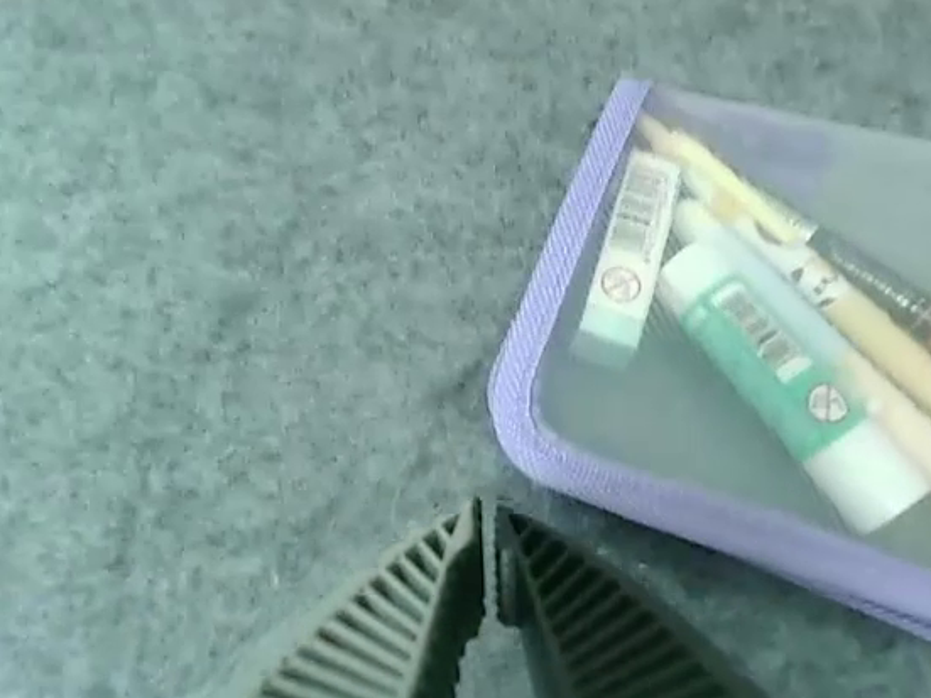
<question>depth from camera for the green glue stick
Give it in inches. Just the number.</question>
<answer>7.7</answer>
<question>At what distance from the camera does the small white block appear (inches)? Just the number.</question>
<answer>8.3</answer>
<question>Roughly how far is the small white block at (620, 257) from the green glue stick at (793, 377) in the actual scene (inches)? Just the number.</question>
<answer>2.2</answer>
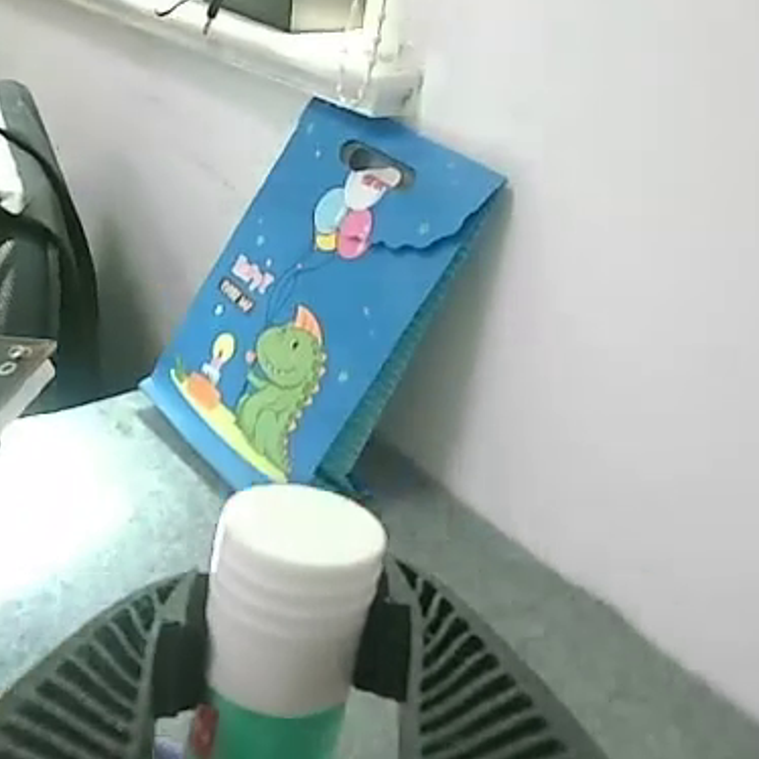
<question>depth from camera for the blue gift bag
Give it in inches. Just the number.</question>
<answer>23.8</answer>
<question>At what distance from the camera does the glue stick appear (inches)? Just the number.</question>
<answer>4.5</answer>
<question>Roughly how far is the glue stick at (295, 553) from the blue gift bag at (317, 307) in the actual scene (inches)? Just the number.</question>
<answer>19.6</answer>
